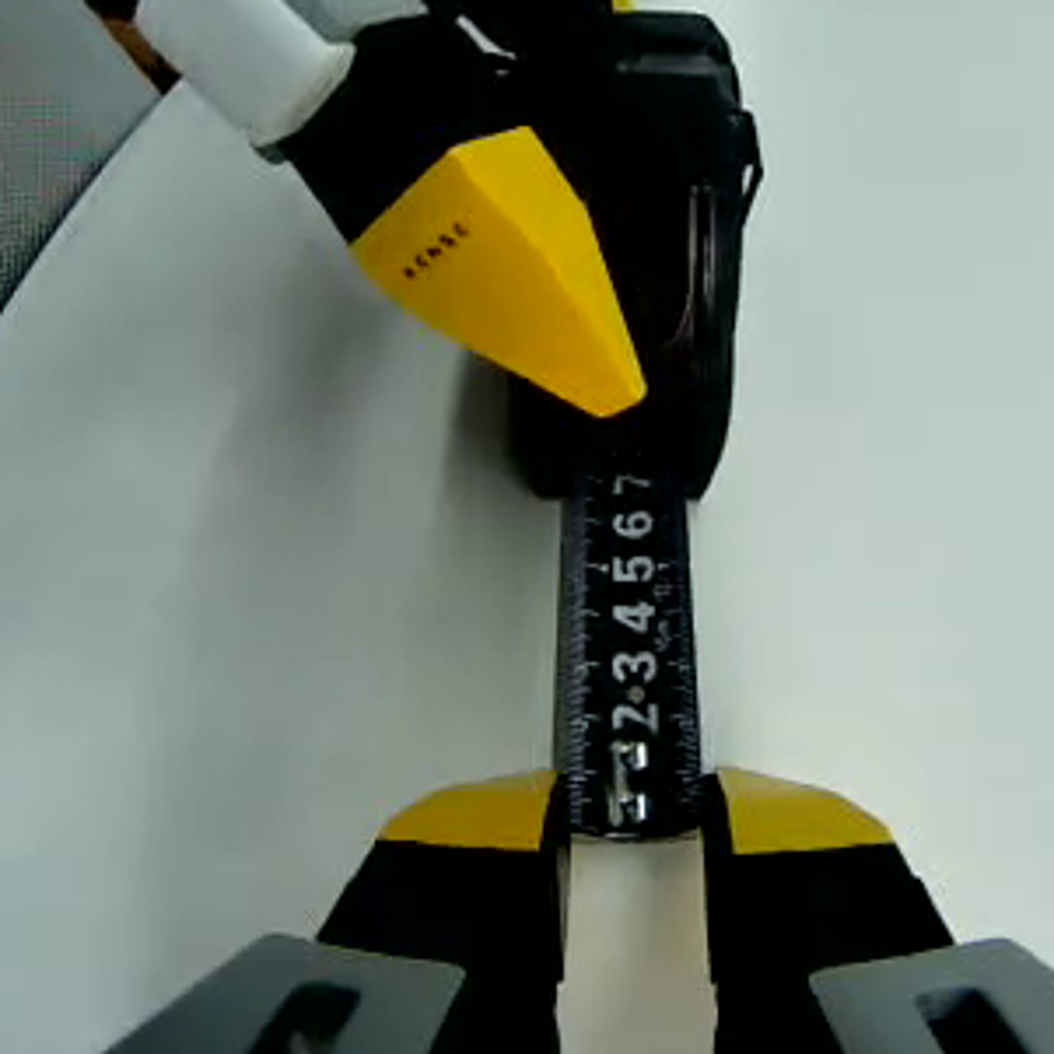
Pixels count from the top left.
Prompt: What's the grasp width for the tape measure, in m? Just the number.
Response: 0.023

